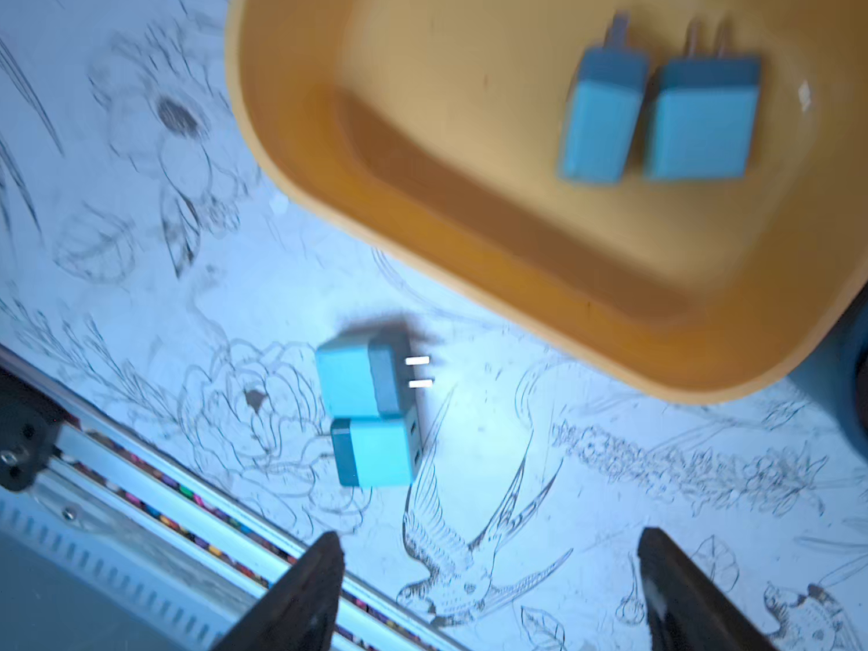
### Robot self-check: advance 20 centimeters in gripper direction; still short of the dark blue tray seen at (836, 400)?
No.

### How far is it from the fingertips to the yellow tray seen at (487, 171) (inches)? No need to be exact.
7 inches.

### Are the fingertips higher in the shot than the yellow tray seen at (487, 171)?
No.

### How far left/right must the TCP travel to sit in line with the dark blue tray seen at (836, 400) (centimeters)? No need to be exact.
Right by 13 centimeters.

